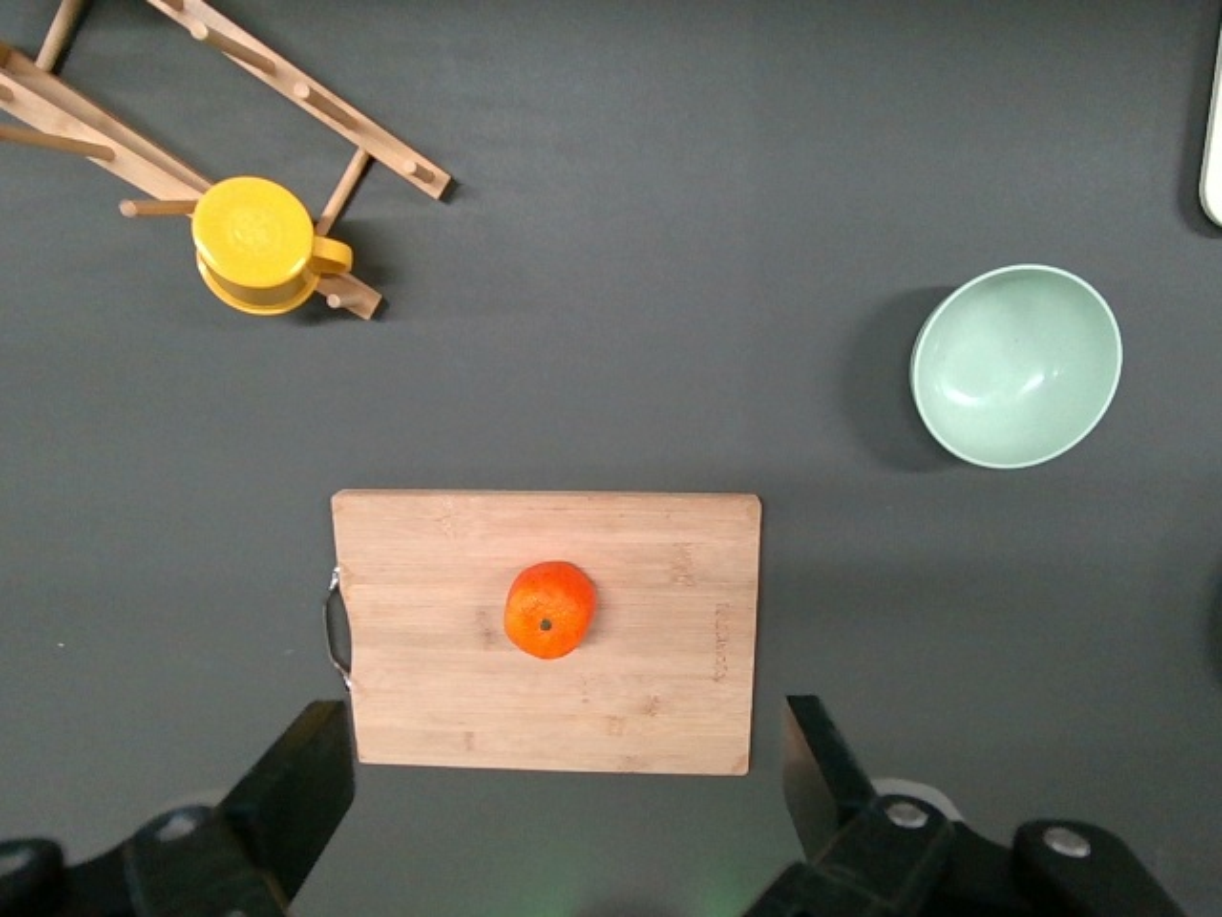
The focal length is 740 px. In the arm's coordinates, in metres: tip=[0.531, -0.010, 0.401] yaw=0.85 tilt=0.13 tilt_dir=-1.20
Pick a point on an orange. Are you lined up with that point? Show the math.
Orange: pixel (554, 600)
Going straight down, the gripper lands at: (636, 438)
Gap right in the image ~ -0.057 m
Gap up in the image ~ -0.106 m
Image right, in the arm's axes = (cos(yaw), sin(yaw)) = (cos(0.85), sin(0.85)) = (0.660, 0.751)
Image up, in the arm's axes = (-sin(yaw), cos(yaw)) = (-0.751, 0.660)
Move = gap right * image right + gap up * image up = -0.057 * (0.660, 0.751) + (-0.106) * (-0.751, 0.660) = (0.042, -0.113) m
New position = tip + move = (0.531, -0.010) + (0.042, -0.113) = (0.573, -0.123) m
Distance to move = sqrt(0.042**2 + (-0.113)**2) = 0.121 m
Lined up (within 0.02 m)? 0.121 >= 0.02, so no
